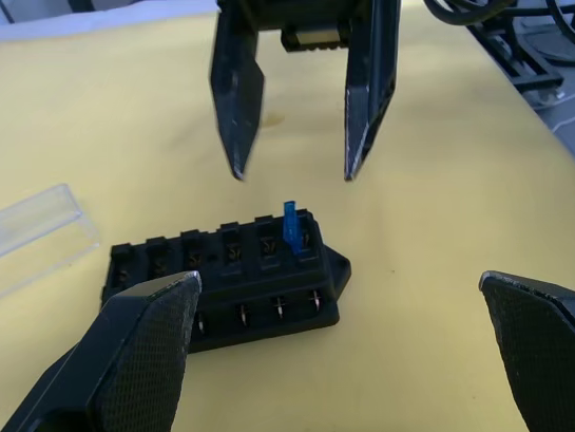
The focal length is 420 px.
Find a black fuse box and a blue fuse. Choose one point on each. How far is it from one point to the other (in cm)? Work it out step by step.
Black fuse box: at (265, 290), depth ≈ 15.9 cm
Blue fuse: at (291, 221), depth ≈ 16.4 cm
Gap in the image plane ≈ 2.9 cm
Depth gap = 16.4 - 15.9 = 0.5 cm
Distance = √(gap in the image plane² + depth gap²) = √(2.9² + 0.5²) = 2.9 cm
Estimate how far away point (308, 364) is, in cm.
15.9
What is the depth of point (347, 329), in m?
0.17
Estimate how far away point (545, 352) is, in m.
0.08
